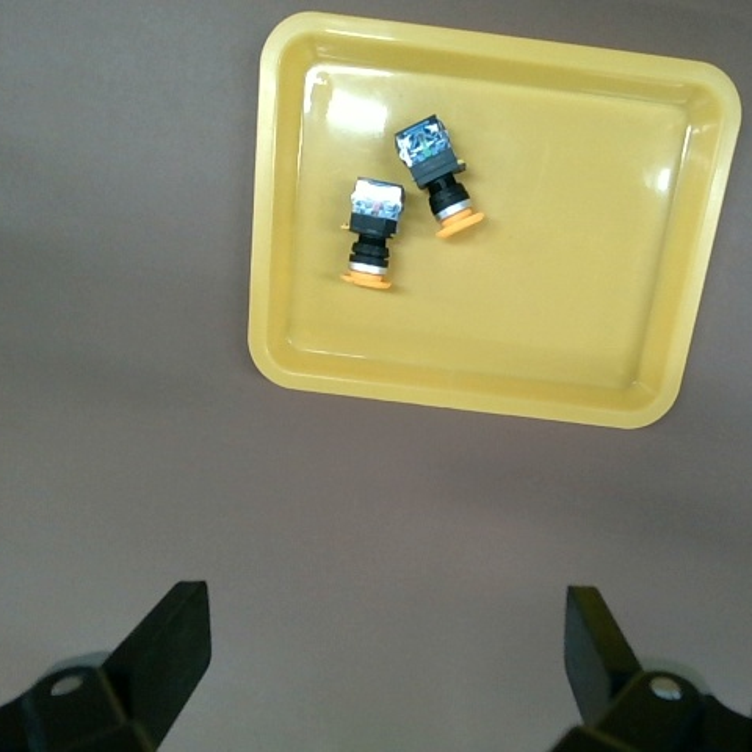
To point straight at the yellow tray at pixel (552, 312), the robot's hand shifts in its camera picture up.
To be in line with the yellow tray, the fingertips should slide 4.3 in to the right.
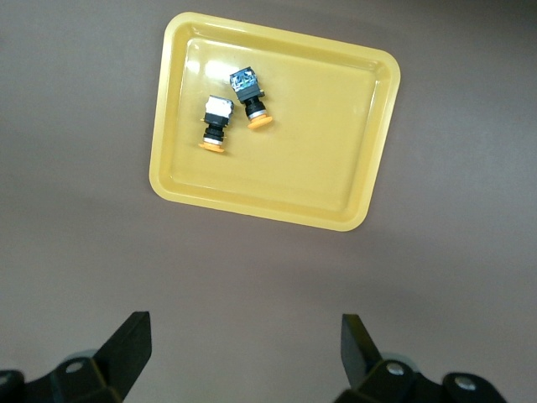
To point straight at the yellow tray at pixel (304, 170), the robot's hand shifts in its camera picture up.
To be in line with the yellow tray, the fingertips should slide 2.7 in to the right.
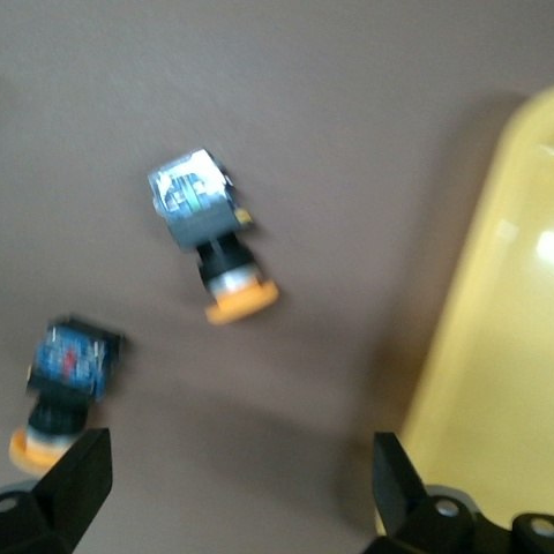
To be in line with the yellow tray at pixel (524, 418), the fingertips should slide 6.1 in to the right.
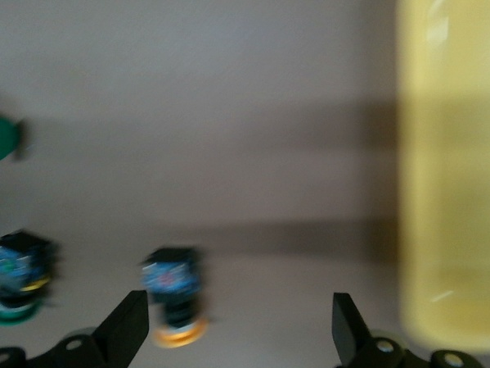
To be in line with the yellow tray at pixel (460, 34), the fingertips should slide 5.1 in to the right.
